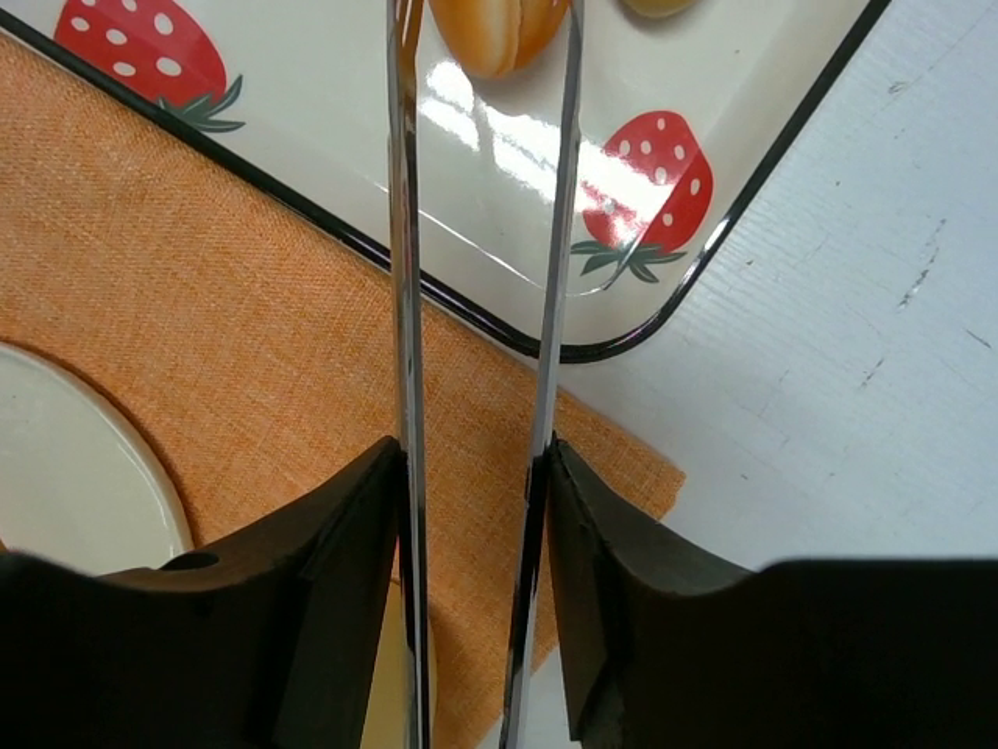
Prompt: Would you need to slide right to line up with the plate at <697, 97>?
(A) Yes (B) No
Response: A

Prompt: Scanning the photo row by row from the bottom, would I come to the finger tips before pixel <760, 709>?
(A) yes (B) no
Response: B

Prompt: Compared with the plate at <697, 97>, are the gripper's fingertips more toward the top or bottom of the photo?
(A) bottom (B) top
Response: A

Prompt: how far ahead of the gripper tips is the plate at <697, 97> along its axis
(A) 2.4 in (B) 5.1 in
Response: B

